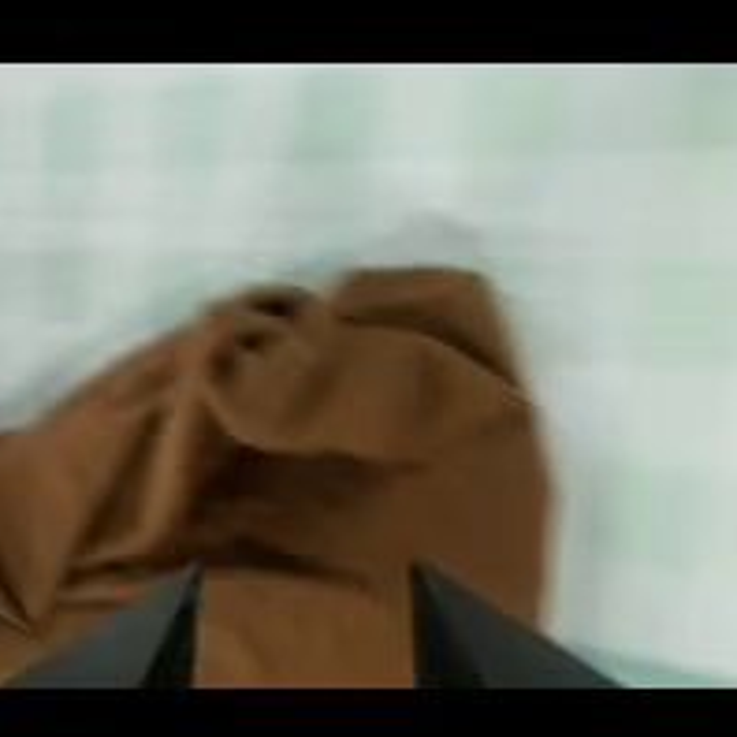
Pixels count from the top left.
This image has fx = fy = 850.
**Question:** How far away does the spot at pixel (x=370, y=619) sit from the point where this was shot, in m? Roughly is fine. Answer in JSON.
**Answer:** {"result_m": 0.35}

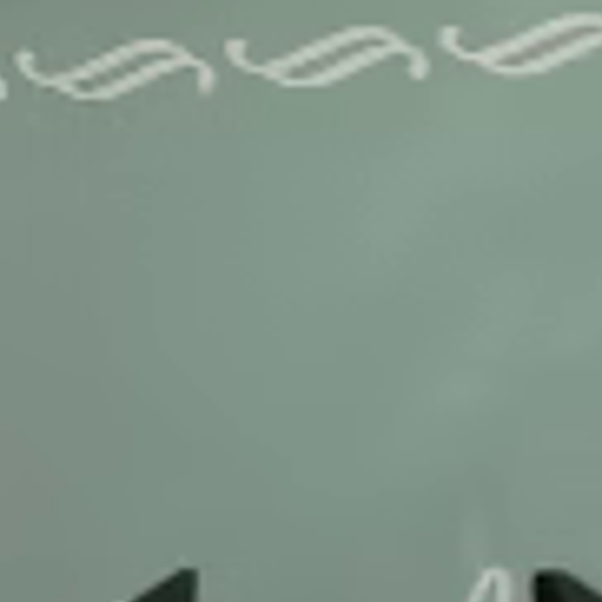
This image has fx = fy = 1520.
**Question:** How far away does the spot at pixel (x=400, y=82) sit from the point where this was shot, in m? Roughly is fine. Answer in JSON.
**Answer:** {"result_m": 0.26}

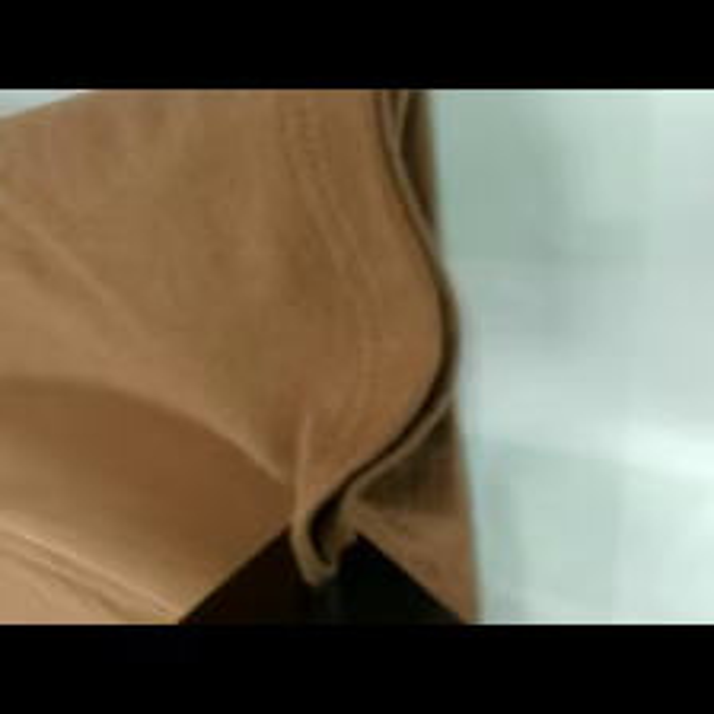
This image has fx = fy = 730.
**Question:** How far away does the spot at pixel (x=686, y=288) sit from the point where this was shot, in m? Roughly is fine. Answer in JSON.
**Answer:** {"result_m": 0.14}

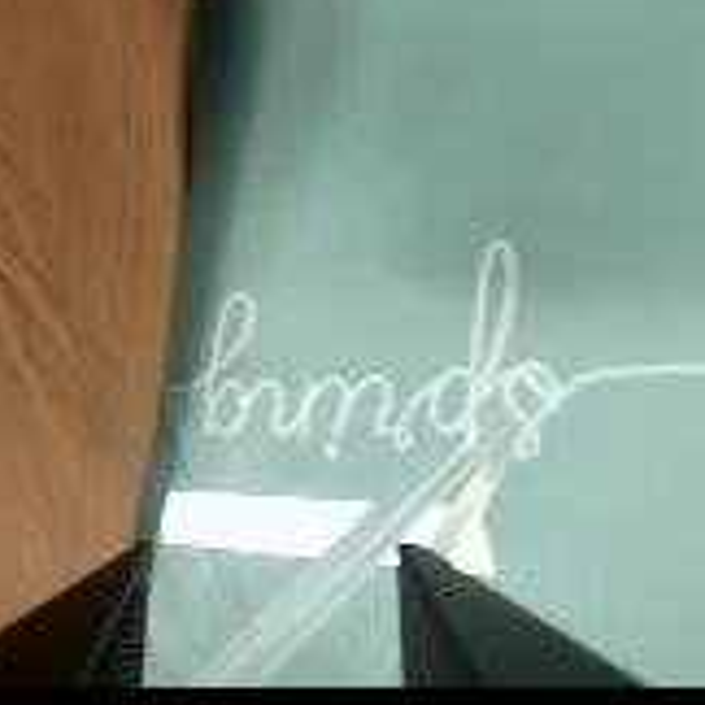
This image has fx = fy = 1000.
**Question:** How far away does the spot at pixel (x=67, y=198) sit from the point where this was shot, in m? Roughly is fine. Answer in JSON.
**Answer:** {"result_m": 0.26}

